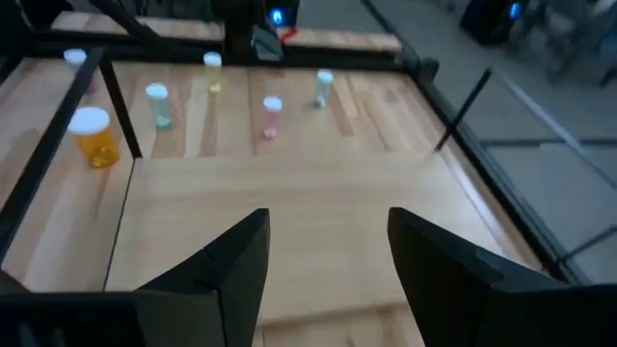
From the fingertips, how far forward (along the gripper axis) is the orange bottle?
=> The orange bottle is 26.2 centimetres ahead.
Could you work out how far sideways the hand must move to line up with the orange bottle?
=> It's 26.1 centimetres left.
